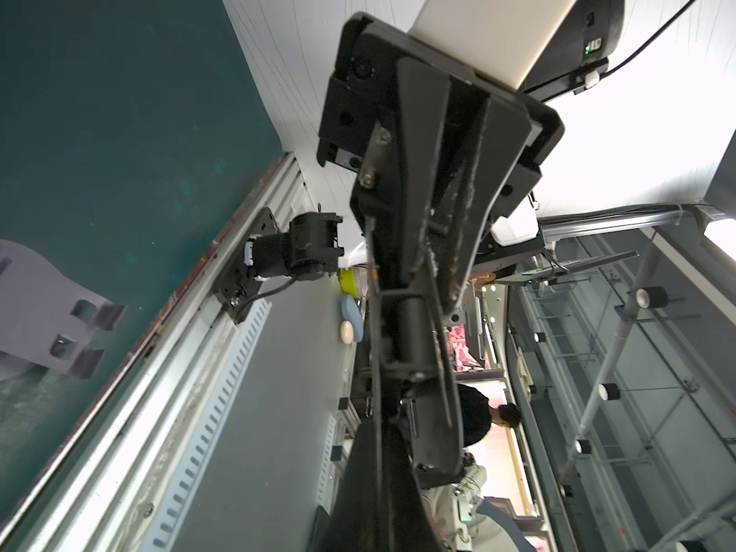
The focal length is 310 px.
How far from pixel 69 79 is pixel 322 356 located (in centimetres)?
57.8

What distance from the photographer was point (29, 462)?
0.736 ft

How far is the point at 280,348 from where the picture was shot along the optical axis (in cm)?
55.1

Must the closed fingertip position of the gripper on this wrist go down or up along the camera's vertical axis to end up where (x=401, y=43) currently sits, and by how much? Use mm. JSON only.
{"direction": "up", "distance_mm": 126}

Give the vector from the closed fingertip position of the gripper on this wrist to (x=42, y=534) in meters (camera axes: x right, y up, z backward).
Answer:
(-0.227, -0.118, -0.132)

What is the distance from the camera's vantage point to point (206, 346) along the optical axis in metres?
0.389

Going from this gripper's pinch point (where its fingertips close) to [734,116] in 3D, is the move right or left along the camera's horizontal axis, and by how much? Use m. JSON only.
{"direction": "right", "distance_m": 0.731}

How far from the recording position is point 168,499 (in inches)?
12.38

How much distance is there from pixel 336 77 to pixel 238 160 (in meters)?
0.428

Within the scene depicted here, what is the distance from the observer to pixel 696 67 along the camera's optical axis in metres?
0.527

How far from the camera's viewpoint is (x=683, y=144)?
612 mm

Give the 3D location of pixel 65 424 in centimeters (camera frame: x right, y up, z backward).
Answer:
(-22.5, -10.4, -24.6)

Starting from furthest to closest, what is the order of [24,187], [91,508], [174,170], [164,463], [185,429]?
[174,170] > [185,429] > [164,463] > [91,508] > [24,187]

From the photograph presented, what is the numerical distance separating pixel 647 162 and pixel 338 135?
0.823 m

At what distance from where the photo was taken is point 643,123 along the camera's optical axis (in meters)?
0.593

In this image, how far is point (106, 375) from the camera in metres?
0.277

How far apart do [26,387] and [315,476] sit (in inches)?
20.05

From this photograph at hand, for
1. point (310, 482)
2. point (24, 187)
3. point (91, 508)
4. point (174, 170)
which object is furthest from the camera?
point (310, 482)

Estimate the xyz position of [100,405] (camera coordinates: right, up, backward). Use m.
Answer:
(-0.220, -0.099, -0.270)

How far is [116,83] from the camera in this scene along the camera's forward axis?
30.9 centimetres

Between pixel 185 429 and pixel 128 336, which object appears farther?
pixel 185 429

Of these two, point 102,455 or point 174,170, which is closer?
point 102,455

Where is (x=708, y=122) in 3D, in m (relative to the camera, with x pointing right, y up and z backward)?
(0.690, 0.292, -0.582)

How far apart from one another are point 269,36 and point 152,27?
26.3 centimetres

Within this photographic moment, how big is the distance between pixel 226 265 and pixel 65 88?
22.4 centimetres

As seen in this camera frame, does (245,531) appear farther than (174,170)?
Yes

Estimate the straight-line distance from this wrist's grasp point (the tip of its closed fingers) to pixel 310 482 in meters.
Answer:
0.601
